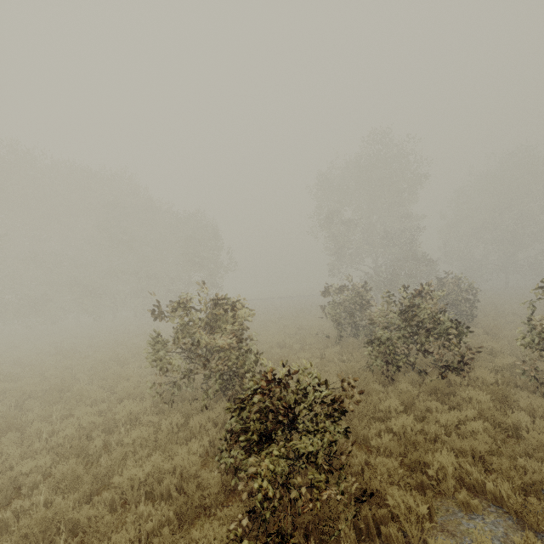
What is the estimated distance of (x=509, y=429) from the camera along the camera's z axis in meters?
6.23

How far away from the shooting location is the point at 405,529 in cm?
387

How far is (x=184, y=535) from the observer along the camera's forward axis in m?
4.32

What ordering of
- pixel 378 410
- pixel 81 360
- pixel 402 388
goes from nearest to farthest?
pixel 378 410 → pixel 402 388 → pixel 81 360

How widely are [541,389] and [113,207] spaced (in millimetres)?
31339

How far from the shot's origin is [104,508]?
14.3ft

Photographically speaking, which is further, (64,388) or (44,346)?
(44,346)

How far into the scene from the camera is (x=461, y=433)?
6160mm

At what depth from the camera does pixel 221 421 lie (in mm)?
7141

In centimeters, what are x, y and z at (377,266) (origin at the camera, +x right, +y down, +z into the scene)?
(1176, -61, 3023)

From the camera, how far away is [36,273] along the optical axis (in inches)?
970

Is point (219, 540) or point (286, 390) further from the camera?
point (286, 390)

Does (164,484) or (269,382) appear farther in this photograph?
(164,484)

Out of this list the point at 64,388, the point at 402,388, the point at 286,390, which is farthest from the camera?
the point at 64,388

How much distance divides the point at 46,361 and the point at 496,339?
858 inches

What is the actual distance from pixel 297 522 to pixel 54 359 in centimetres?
1604

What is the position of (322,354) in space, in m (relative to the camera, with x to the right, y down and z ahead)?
(2.47, 4.05, 13.29)

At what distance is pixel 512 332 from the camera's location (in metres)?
13.6

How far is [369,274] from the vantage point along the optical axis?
2894 centimetres

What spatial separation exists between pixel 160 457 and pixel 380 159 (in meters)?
29.4
